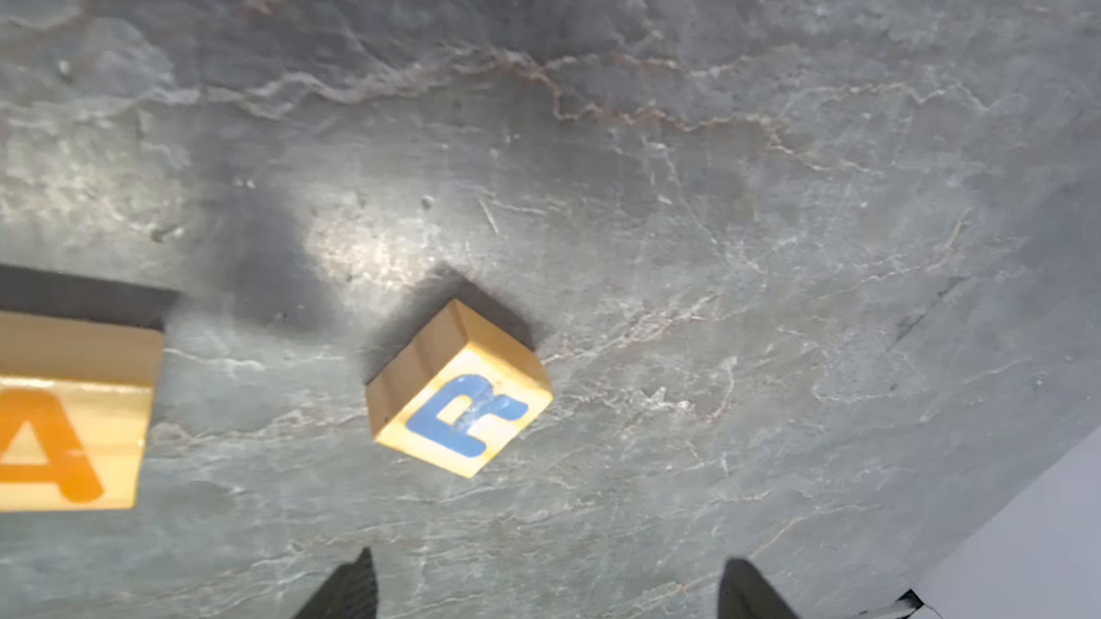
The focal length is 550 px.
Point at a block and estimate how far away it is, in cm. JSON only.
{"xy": [463, 390], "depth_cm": 11.4}
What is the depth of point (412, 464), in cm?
14.3
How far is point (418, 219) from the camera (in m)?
0.104
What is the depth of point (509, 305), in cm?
12.5
